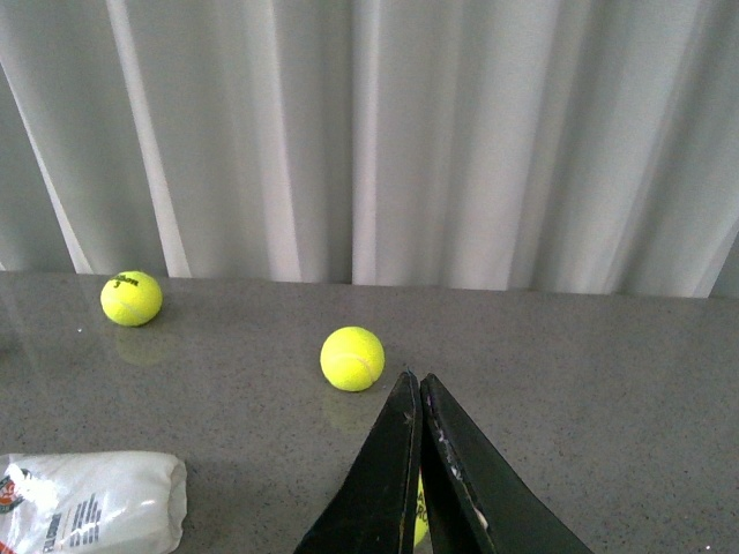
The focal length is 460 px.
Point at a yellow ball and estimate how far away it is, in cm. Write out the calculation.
Position in the image: (352, 354)
Endpoints: (320, 358), (383, 358)
Apparent size = 383 − 320 = 63 px
Physical size ≈ 6.6 cm
Distance from the camera = focal length × physical size ÷ apparent size = 460 × 6.6 ÷ 63 = 48.2 cm
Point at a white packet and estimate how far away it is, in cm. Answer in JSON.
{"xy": [106, 502], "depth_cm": 31.1}
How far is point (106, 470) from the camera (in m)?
0.33
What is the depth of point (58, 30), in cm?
52.9
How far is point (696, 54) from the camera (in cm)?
53.9
